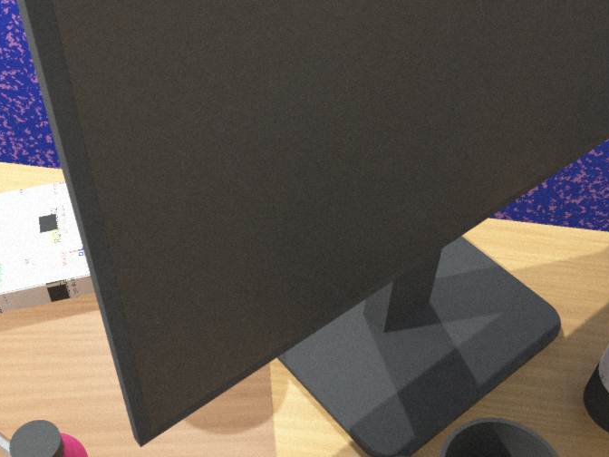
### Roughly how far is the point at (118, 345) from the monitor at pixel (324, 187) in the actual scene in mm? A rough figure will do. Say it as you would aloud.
One hundred forty-two millimetres.

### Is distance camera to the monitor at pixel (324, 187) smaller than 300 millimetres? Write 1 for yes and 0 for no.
0

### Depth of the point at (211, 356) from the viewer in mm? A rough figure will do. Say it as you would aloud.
Four hundred fifty-six millimetres.

